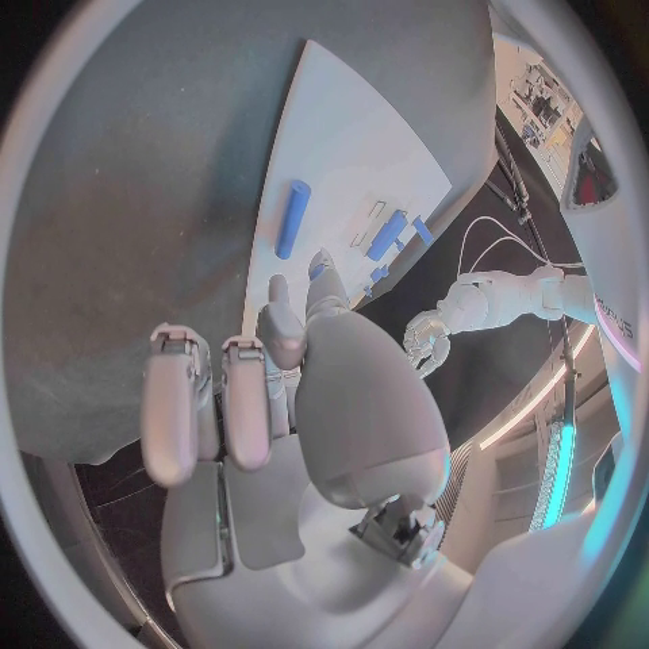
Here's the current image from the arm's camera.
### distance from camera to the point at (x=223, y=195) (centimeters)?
8.7

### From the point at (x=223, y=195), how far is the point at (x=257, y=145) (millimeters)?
29

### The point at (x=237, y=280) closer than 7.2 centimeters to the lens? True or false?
false

